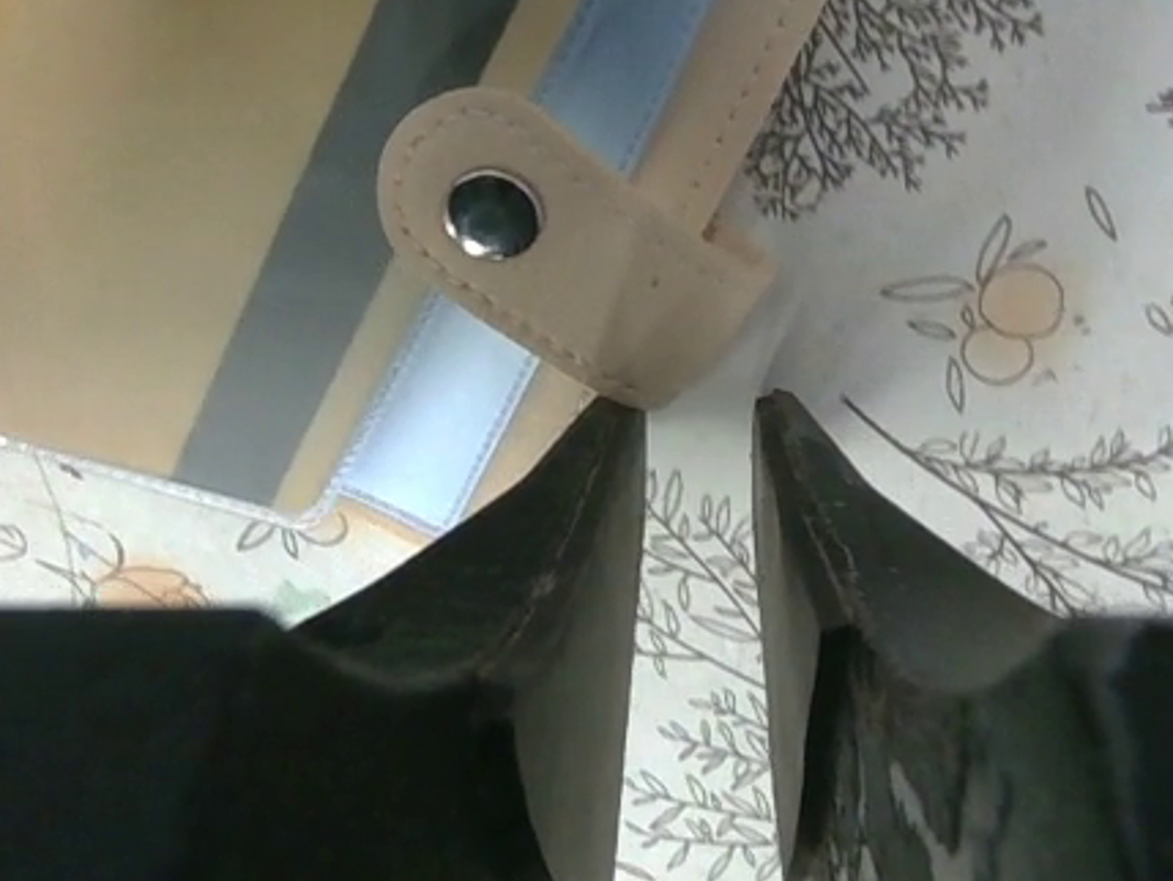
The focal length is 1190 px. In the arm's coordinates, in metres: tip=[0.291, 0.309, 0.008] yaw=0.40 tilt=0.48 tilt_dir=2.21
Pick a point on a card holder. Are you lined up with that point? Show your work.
Card holder: at (149, 305)
Going straight down, the gripper lands at: (700, 401)
Error right in the image ≈ -0.060 m
Error up in the image ≈ 0.021 m
Image right, in the arm's axes = (cos(yaw), sin(yaw)) = (cos(0.40), sin(0.40)) = (0.921, 0.389)
Image up, in the arm's axes = (-sin(yaw), cos(yaw)) = (-0.389, 0.921)
Move = error right * image right + error up * image up = -0.060 * (0.921, 0.389) + 0.021 * (-0.389, 0.921) = (-0.063, -0.004) m
New position = tip + move = (0.291, 0.309) + (-0.063, -0.004) = (0.228, 0.305) m
Length of the move = sqrt((-0.063)^2 + (-0.004)^2) = 0.063 m
Lined up (within 0.02 m)? 0.063 >= 0.02, so no
